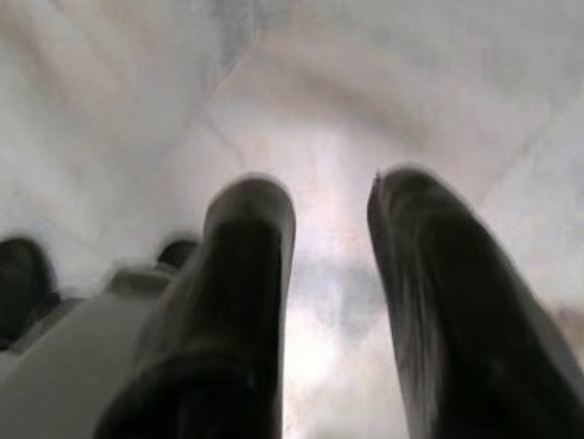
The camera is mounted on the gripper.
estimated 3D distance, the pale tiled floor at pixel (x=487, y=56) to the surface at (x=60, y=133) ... 520 mm
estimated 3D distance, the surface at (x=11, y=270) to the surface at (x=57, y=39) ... 270 mm
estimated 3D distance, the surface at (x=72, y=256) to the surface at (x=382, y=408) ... 430 mm
